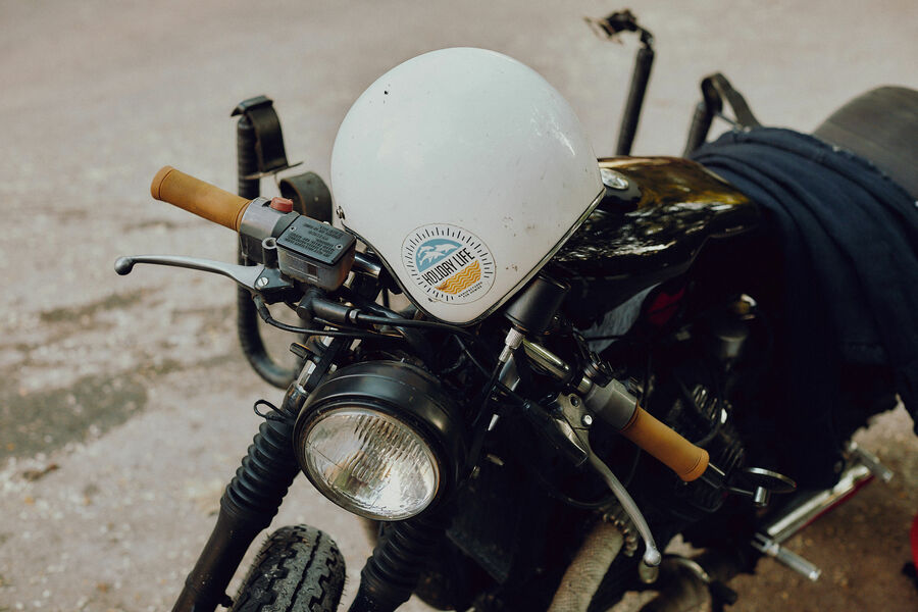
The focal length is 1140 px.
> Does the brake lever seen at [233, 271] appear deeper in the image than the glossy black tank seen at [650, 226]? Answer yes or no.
No
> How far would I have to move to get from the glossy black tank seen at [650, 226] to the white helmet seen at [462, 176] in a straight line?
About 32.6 centimeters.
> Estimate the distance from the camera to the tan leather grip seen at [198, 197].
Around 113.8 centimeters.
